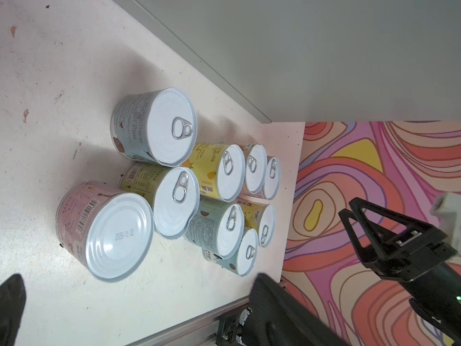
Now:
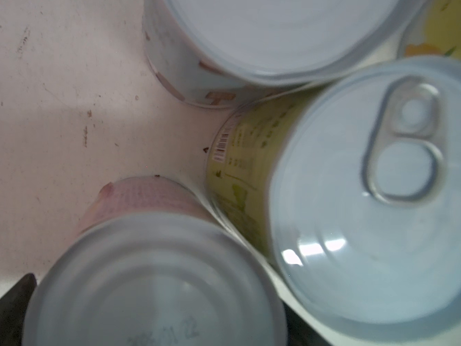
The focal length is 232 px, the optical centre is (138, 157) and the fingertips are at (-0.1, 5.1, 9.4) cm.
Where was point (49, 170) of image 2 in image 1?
[51, 166]
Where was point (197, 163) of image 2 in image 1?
[116, 180]
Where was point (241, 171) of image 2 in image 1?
[143, 186]
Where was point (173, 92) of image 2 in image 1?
[118, 147]
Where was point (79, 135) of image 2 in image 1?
[72, 152]
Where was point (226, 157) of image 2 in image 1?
[134, 180]
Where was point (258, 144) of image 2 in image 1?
[151, 179]
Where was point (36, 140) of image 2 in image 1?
[49, 148]
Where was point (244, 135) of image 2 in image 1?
[144, 174]
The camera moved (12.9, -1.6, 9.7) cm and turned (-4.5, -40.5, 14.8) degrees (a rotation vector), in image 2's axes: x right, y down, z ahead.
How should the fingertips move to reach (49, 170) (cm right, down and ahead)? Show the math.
Same point in image 1: (51, 166)
Lens distortion: small
Corrected for the turn = (51, 166) rotated by (4.5, 40.5, -14.8) degrees = (223, 147)
Shift in x = 223 - 49 = 174 px
Pixels from centre = 223 - 138 = 85 px
Depth = (focal length * move right - pixels from centre * move ahead) / shift = (232 * 12.9 - 85 * 9.7) / 174 = (2992.8 - 824.5) / 174 = 2168.3 / 174 = 12.5 cm
Right of the camera = (x - centre x) * depth / focal length = (49 - 138) * 12.5 / 232 = -4.8 cm
Down from the camera = (y - centre y) * depth / focal length = (170 - 157) * 12.5 / 232 = 0.7 cm
Offset = (right, down, depth) - fingertips = (-4.8, 0.7, 12.5) - (-0.1, 5.1, 9.4) = (-4.7, -4.4, 3.1) cm
Is that point where the fingertips would close? no
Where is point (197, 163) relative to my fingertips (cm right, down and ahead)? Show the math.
Same point in image 1: (116, 180)
Lens distortion: small
Corrected for the turn = (116, 180) rotated by (4.5, 40.5, -14.8) degrees = (305, 145)
Shift in x = 305 - 197 = 108 px
Pixels from centre = 305 - 138 = 167 px
Depth = (focal length * move right - pixels from centre * move ahead) / shift = (232 * 12.9 - 167 * 9.7) / 108 = (2992.8 - 1619.9) / 108 = 1372.9 / 108 = 12.7 cm
Right of the camera = (x - centre x) * depth / focal length = (197 - 138) * 12.7 / 232 = 3.2 cm
Down from the camera = (y - centre y) * depth / focal length = (163 - 157) * 12.7 / 232 = 0.3 cm
Offset = (right, down, depth) - fingertips = (3.2, 0.3, 12.7) - (-0.1, 5.1, 9.4) = (3.3, -4.8, 3.3) cm
Is that point where the fingertips would close? no
